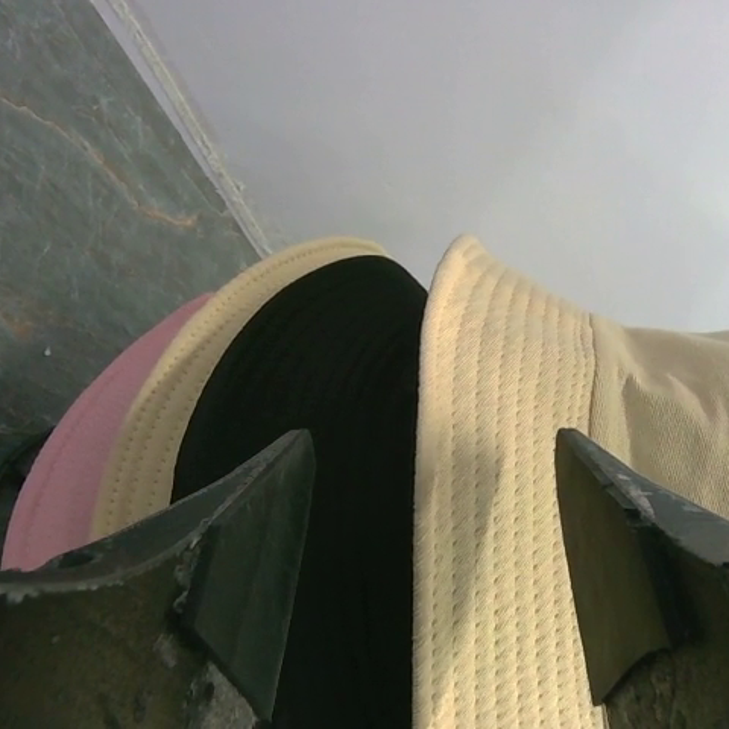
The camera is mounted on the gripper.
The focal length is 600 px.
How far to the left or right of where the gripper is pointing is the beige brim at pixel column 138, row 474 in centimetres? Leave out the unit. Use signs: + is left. +9.5
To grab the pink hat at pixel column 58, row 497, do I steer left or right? left
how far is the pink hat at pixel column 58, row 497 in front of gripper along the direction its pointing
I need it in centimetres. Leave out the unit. 1.3
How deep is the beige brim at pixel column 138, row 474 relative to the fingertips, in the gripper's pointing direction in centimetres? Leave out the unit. 1.4
